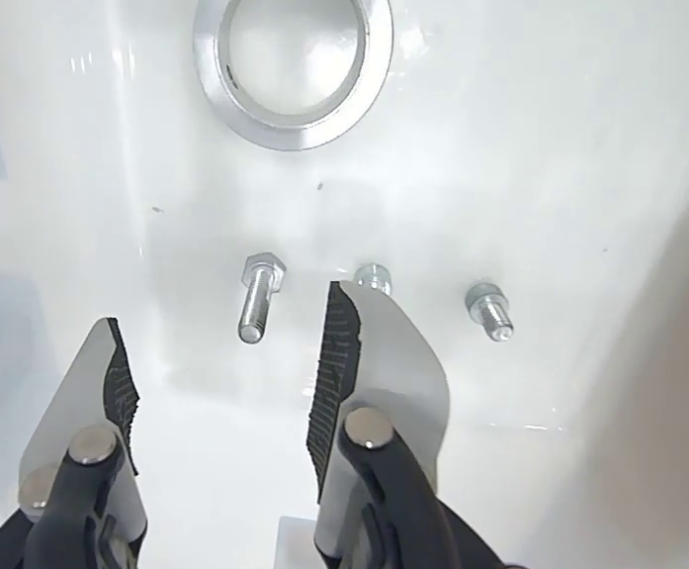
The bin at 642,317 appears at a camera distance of 17 cm.
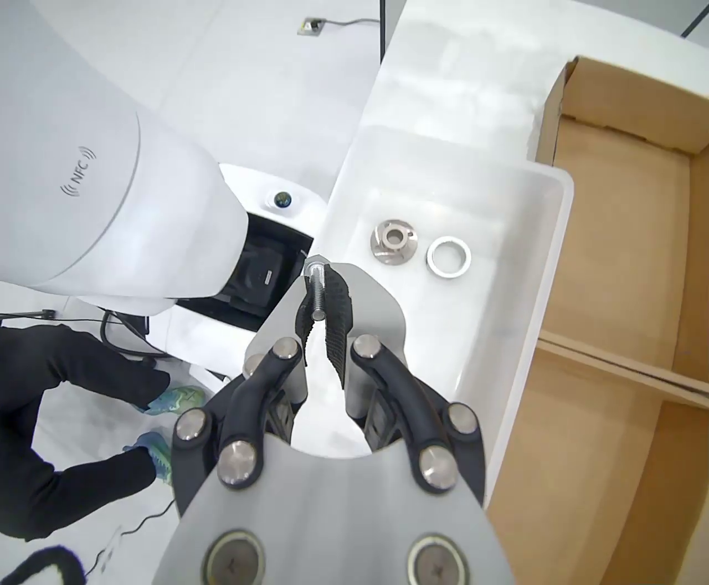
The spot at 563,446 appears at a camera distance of 26 cm.
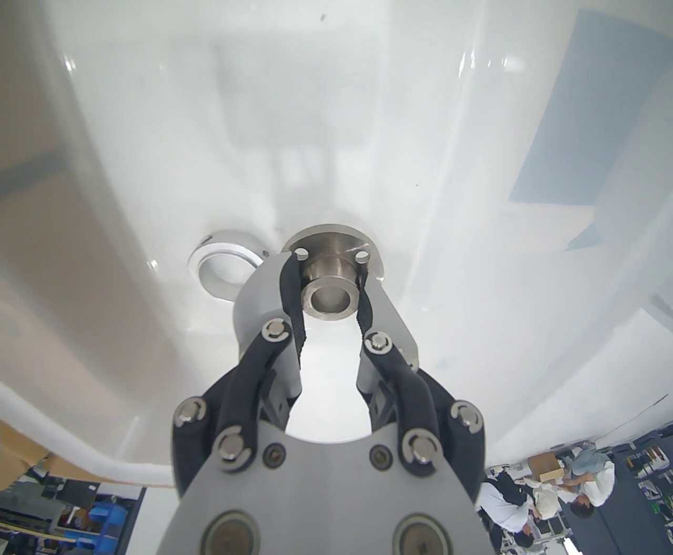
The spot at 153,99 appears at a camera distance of 10 cm.
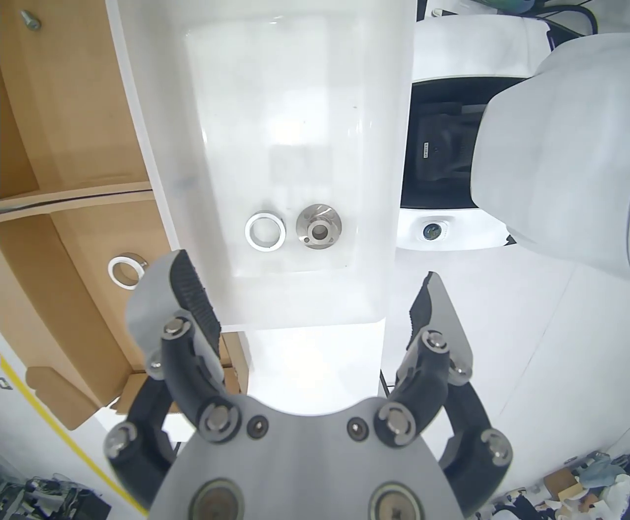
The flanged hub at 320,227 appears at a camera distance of 28 cm.
